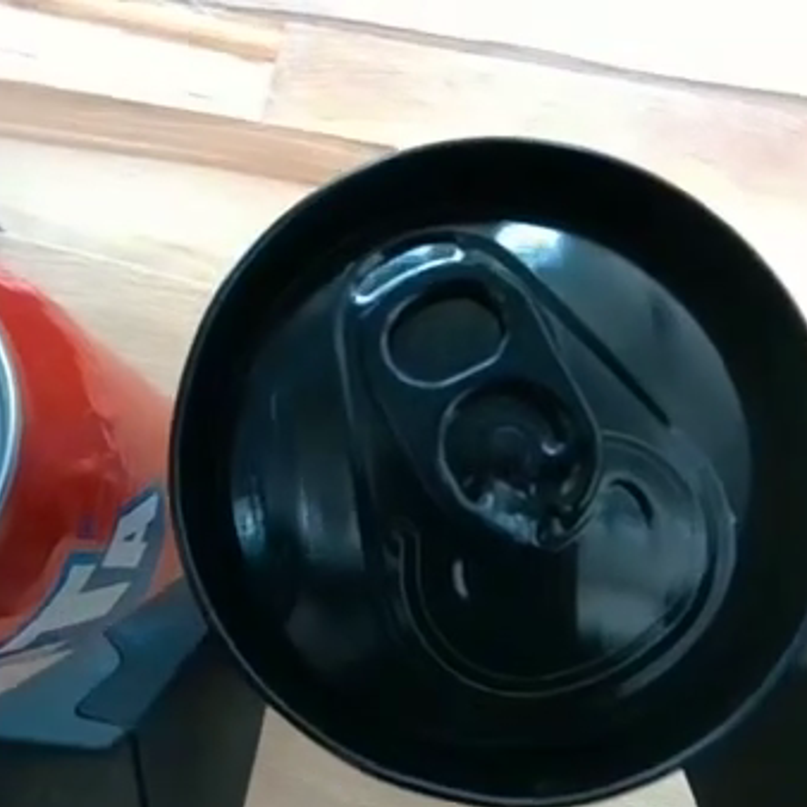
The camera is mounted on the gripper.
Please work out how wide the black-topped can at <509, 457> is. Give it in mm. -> It measures about 72 mm.
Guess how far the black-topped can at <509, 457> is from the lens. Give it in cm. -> Its depth is about 8.8 cm.
